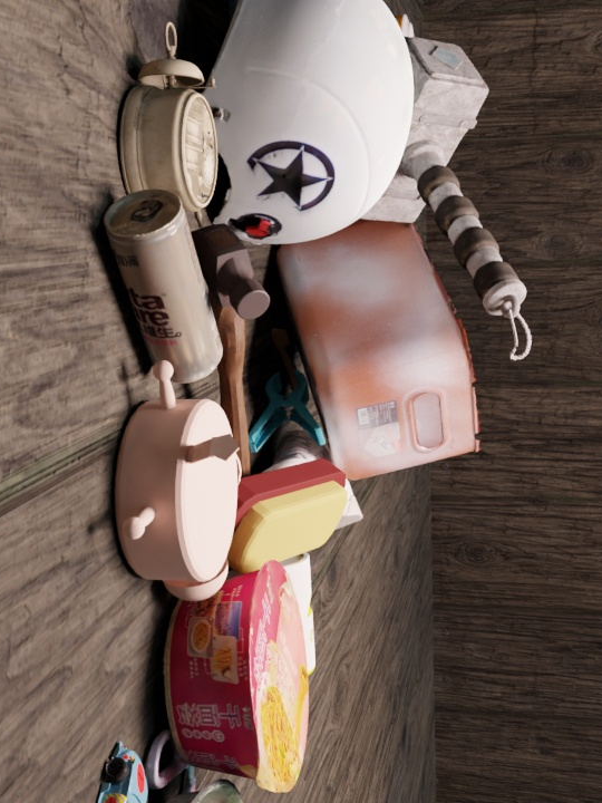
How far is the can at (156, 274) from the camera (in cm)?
71.2
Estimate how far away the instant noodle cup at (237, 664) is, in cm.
81.7
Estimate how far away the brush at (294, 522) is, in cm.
89.2
